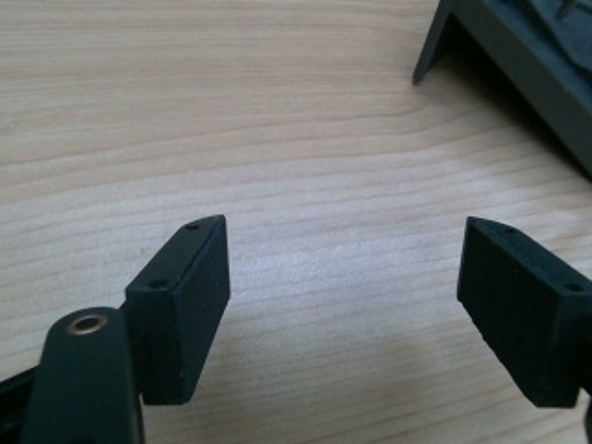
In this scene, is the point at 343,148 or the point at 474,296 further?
the point at 343,148

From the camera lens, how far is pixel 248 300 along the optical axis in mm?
124

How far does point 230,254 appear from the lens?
13.2 cm

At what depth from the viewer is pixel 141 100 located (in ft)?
0.526

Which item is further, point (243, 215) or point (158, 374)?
point (243, 215)

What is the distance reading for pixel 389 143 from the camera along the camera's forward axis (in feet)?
0.519

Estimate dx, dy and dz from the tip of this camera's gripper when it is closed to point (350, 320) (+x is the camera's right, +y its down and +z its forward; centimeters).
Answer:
(0.4, 2.3, 1.0)

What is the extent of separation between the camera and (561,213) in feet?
0.483

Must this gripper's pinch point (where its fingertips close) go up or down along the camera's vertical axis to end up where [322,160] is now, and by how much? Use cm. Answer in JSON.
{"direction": "up", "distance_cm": 3.1}

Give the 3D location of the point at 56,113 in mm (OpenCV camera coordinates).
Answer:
(-91, -41, 154)

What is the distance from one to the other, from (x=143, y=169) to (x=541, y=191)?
0.150 m

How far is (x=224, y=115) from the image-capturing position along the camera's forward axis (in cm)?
15.9

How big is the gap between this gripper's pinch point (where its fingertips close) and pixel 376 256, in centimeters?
2.6

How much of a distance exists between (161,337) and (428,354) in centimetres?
8.3

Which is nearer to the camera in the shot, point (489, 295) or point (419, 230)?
point (489, 295)

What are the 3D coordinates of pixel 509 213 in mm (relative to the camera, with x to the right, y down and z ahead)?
(79, -3, 146)

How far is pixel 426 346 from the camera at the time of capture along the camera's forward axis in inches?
4.74

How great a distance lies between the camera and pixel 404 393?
0.373ft

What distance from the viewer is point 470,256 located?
94mm

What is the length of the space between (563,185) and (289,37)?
0.436ft

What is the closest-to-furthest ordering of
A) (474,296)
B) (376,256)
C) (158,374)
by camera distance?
1. (158,374)
2. (474,296)
3. (376,256)

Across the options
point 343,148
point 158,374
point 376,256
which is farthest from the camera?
point 343,148

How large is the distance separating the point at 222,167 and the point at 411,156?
0.073 m

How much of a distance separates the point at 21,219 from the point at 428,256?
0.135 metres

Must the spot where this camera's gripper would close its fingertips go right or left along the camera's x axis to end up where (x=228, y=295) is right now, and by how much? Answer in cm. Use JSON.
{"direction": "left", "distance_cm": 3.2}

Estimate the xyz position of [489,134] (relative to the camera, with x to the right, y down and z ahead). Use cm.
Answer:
(8.1, -3.7, 16.5)
